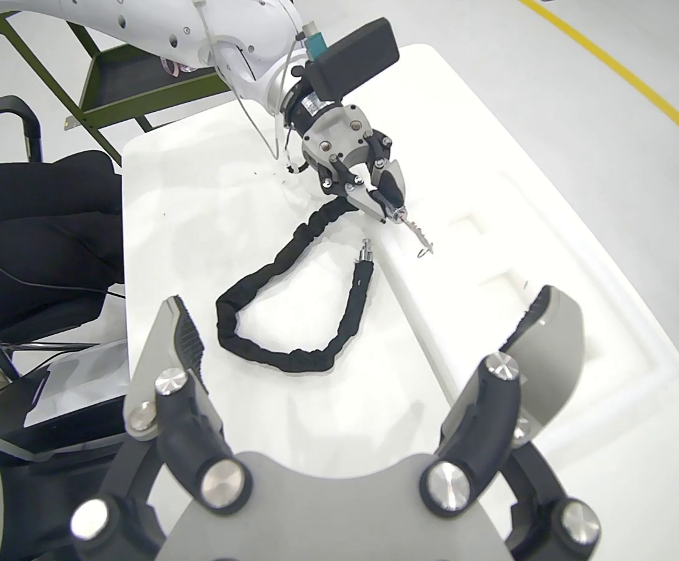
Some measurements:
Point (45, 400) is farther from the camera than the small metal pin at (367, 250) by 20.8cm.
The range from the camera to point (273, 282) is 38.3cm.
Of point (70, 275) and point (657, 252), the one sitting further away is point (657, 252).
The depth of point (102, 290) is 54.0cm.
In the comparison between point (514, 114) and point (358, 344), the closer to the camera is point (358, 344).
